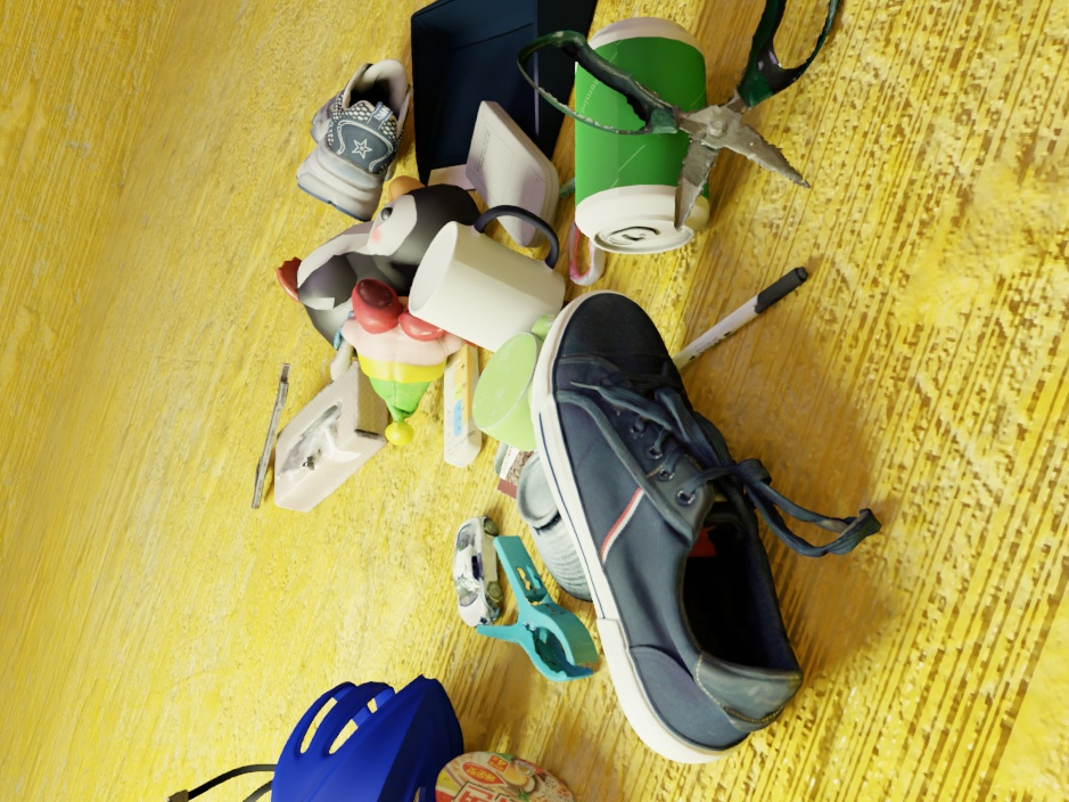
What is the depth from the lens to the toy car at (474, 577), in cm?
80.9
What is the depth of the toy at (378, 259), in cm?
96.5
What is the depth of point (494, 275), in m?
0.772
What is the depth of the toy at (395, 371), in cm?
91.2
